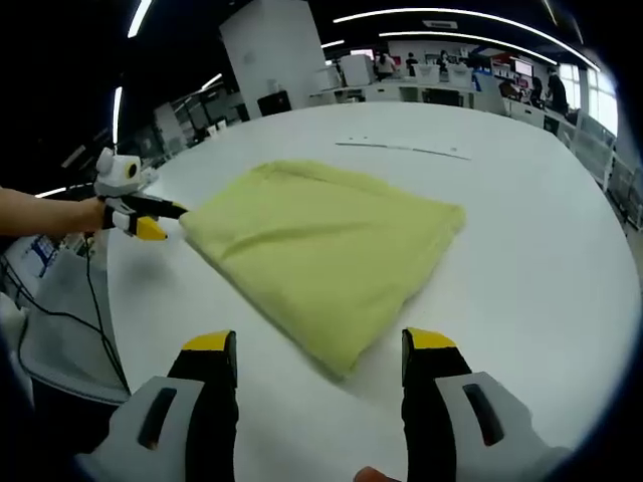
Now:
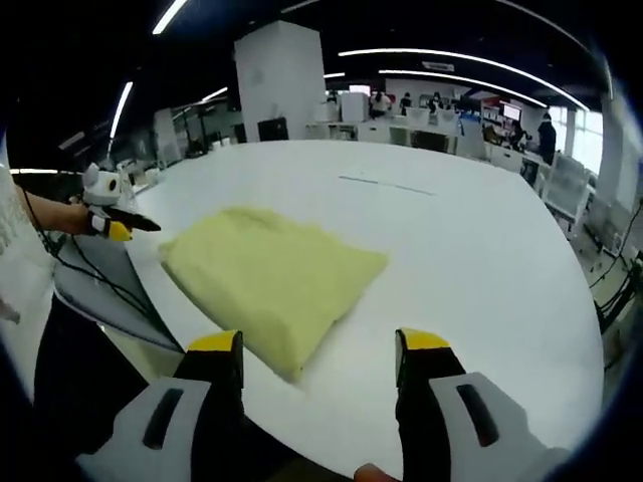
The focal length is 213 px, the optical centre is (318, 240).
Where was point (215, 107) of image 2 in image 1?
[217, 93]
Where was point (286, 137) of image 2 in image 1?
[290, 108]
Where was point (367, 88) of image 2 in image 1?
[369, 51]
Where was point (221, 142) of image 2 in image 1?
[216, 125]
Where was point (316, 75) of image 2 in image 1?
[313, 46]
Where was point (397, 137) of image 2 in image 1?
[408, 96]
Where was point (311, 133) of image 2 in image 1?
[316, 101]
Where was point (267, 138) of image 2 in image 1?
[270, 112]
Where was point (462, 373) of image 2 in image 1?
on the gripper
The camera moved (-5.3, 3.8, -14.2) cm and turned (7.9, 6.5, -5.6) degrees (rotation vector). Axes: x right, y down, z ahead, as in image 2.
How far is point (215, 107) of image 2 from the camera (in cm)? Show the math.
Same point in image 1: (217, 93)
Lens distortion: too large to triangulate
Estimated depth ≈ 520.7 cm
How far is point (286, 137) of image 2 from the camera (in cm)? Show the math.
Same point in image 1: (290, 108)
Lens distortion: too large to triangulate
Estimated depth ≈ 274.6 cm
